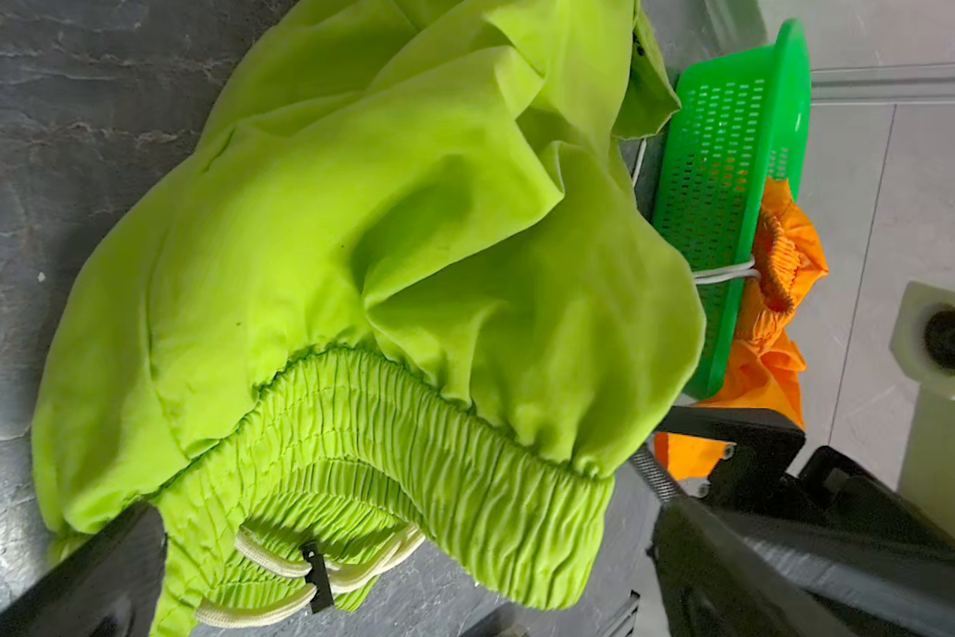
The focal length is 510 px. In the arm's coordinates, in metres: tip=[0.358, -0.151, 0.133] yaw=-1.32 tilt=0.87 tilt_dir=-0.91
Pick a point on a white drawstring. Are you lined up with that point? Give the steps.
White drawstring: at (350, 578)
Where the gripper would land if it went straight down: (234, 425)
Error right in the picture ≈ 0.062 m
Error up in the picture ≈ -0.099 m
Picture right, in the arm's axes = (cos(yaw), sin(yaw)) = (cos(-1.32), sin(-1.32)) = (0.248, -0.969)
Picture up, in the arm's axes = (-sin(yaw), cos(yaw)) = (0.969, 0.248)
Move = error right * picture right + error up * picture up = 0.062 * (0.248, -0.969) + (-0.099) * (0.969, 0.248) = (-0.081, -0.085) m
Target = tip + move = (0.358, -0.151) + (-0.081, -0.085) = (0.277, -0.236) m
Length of the move = sqrt((-0.081)^2 + (-0.085)^2) = 0.117 m
Lined up (within 0.02 m)? 0.117 >= 0.02, so no
